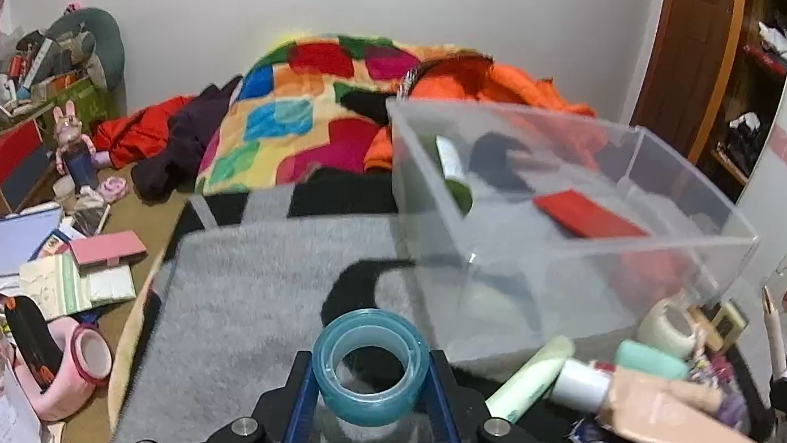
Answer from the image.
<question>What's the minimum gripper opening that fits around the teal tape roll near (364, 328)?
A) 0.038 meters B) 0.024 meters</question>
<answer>A</answer>
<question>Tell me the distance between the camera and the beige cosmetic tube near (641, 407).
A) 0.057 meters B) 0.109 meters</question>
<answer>B</answer>
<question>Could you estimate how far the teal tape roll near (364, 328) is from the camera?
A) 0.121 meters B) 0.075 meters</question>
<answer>A</answer>
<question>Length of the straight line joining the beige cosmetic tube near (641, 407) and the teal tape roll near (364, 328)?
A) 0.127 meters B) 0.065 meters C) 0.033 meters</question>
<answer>A</answer>
